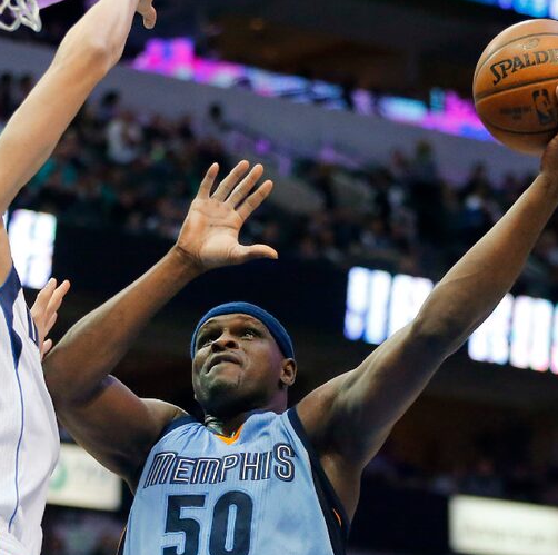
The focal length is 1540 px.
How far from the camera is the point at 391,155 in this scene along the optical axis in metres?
25.4

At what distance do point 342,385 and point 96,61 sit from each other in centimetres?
147

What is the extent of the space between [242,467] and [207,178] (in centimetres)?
91

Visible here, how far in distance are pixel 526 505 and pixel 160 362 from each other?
21.9 feet

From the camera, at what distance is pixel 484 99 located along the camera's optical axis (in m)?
5.08

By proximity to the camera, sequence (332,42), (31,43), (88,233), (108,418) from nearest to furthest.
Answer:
(108,418) < (88,233) < (31,43) < (332,42)

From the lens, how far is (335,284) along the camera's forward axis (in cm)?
2111

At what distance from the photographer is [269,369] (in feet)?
16.2

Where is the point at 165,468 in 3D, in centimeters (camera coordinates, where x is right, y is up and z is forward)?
(-35, -59, 477)

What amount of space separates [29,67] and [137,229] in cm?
452

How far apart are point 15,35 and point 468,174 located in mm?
7888

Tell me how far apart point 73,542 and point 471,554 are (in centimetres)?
667

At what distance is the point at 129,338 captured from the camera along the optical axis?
4.86 meters

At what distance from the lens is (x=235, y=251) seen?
15.3ft

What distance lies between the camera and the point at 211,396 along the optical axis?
486 cm

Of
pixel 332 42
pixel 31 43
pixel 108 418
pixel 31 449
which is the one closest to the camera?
pixel 31 449

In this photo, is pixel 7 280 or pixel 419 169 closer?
pixel 7 280

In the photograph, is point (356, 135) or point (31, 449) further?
point (356, 135)

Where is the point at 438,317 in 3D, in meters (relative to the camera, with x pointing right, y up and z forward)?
(0.46, -0.12, 4.48)

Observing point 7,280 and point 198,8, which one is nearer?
point 7,280

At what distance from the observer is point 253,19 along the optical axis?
27.1m

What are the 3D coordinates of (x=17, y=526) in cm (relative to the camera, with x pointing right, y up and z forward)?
(-60, -57, 351)

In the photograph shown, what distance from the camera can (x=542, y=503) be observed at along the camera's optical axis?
70.6ft
